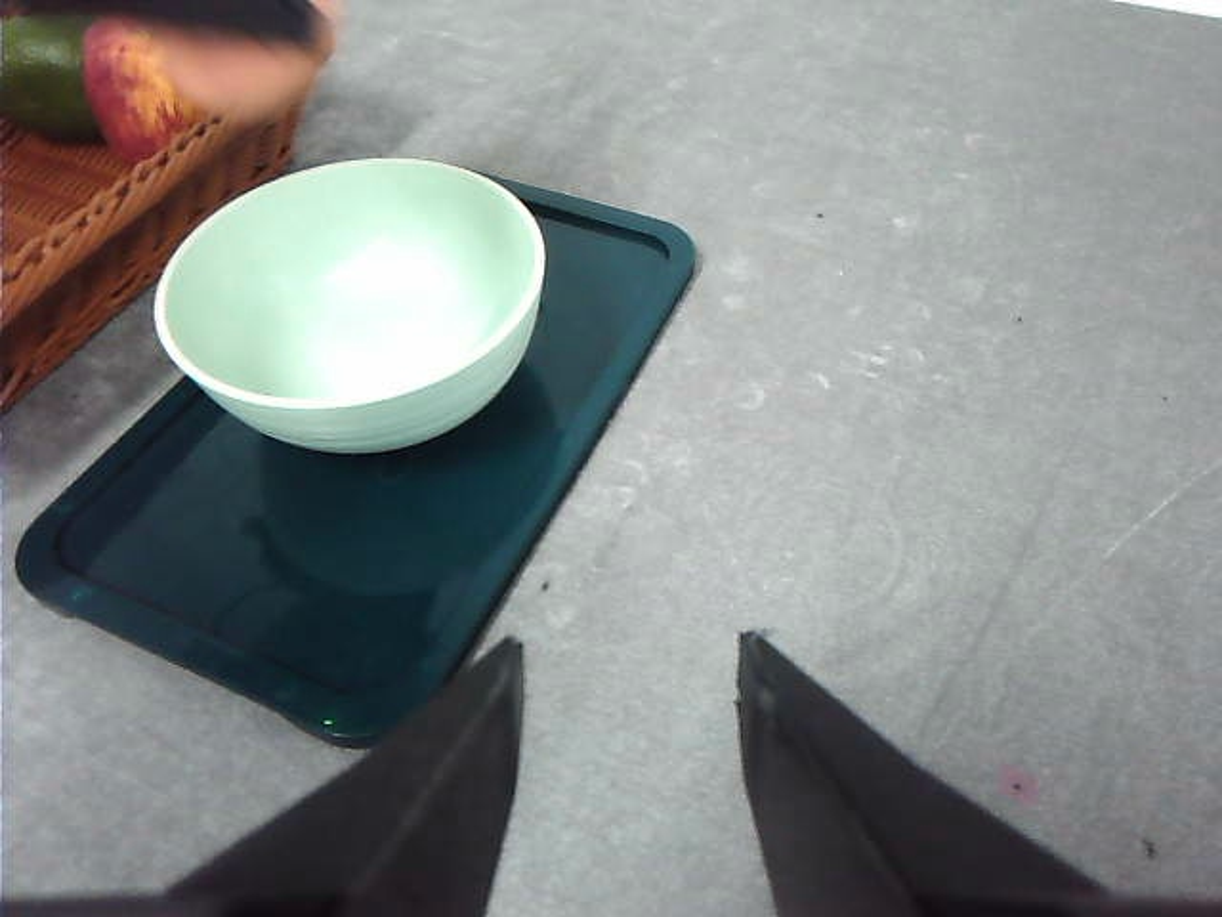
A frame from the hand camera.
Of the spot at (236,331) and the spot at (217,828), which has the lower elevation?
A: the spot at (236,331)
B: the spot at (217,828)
B: the spot at (217,828)
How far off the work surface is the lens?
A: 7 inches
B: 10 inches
B: 10 inches
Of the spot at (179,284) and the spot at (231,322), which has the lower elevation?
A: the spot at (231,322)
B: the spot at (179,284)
A: the spot at (231,322)
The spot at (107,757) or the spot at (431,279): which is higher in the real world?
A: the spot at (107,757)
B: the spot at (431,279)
B: the spot at (431,279)
